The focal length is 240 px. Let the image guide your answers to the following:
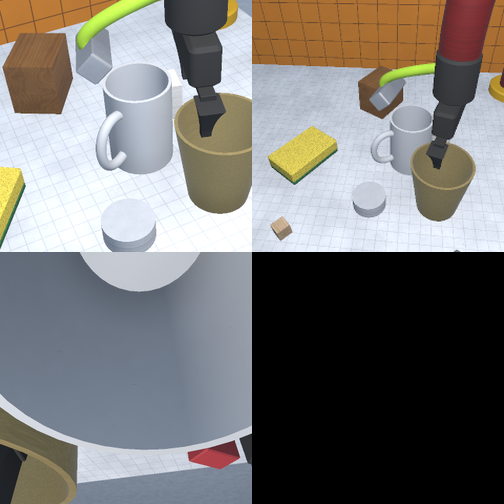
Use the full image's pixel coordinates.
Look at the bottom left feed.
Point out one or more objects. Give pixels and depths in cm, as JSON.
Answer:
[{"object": "block", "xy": [216, 455], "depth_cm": 21.3}]

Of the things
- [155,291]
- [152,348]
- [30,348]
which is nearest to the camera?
[30,348]

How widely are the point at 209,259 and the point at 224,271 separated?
2.0cm

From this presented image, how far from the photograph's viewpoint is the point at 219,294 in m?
0.09

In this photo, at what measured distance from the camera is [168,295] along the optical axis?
11.5cm

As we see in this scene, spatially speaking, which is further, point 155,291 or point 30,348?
point 155,291

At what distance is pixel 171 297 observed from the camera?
11.3 cm

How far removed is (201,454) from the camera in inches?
8.33

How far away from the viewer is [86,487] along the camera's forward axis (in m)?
2.65

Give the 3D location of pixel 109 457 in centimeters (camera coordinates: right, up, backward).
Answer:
(-1.8, -8.9, -26.9)

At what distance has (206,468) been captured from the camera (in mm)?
2237

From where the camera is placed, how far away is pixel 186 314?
0.10m

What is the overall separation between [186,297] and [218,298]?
2.2cm

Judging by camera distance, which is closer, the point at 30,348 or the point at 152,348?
the point at 30,348

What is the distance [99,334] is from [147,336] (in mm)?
20

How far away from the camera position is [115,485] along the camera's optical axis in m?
2.57

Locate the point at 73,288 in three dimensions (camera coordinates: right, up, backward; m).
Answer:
(-0.021, 0.036, -0.096)

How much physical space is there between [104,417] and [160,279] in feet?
0.28
